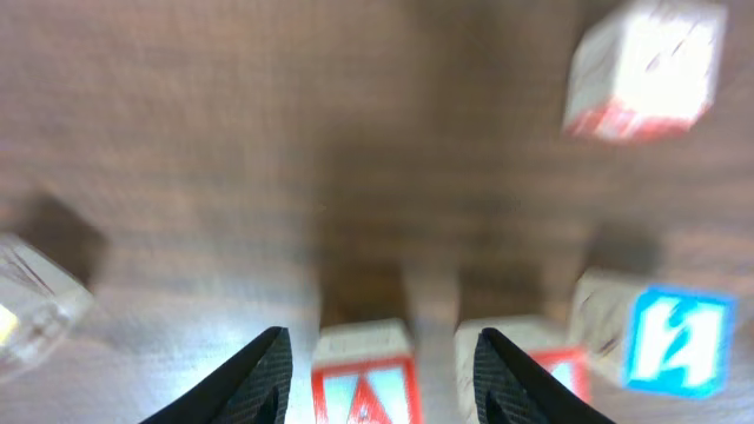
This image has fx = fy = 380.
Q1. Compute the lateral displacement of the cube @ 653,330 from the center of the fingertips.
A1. 8.3 cm to the right

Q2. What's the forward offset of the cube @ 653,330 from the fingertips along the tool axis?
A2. 1.6 cm

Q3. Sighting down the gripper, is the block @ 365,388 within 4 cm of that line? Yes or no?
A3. yes

